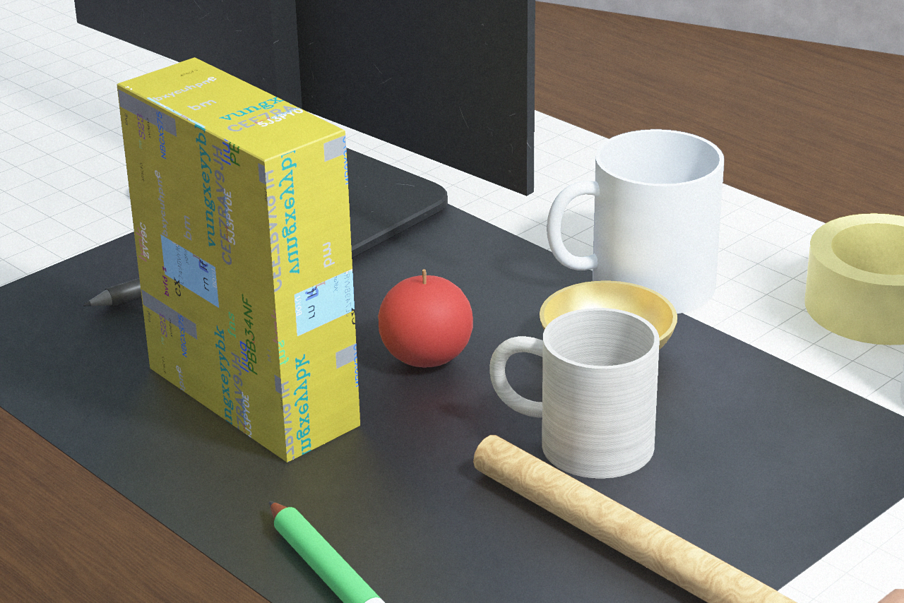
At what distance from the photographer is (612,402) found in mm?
1141

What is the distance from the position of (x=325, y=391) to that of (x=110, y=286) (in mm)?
274

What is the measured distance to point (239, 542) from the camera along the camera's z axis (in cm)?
111.9

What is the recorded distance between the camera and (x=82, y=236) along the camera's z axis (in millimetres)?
1459

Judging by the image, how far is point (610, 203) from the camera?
4.309 ft

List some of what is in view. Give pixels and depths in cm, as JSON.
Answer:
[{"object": "monitor", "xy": [370, 82], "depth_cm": 137.7}, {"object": "box", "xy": [244, 253], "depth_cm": 113.5}]

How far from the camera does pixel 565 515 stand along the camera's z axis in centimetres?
111.8

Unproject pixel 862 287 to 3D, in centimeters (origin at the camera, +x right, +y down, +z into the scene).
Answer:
(28.3, -1.0, 128.5)

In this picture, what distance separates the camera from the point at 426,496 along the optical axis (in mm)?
1156

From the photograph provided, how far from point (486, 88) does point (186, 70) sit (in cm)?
22.0

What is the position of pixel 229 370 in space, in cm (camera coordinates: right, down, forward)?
(-14.3, 4.4, 120.2)

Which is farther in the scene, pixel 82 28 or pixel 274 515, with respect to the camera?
pixel 82 28

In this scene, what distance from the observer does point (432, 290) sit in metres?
1.258

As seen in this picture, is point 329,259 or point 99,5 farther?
point 99,5

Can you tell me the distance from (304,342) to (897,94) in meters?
2.437

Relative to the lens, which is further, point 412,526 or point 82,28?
point 82,28

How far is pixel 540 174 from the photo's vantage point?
60.56 inches

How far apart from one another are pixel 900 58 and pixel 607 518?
2.618 m
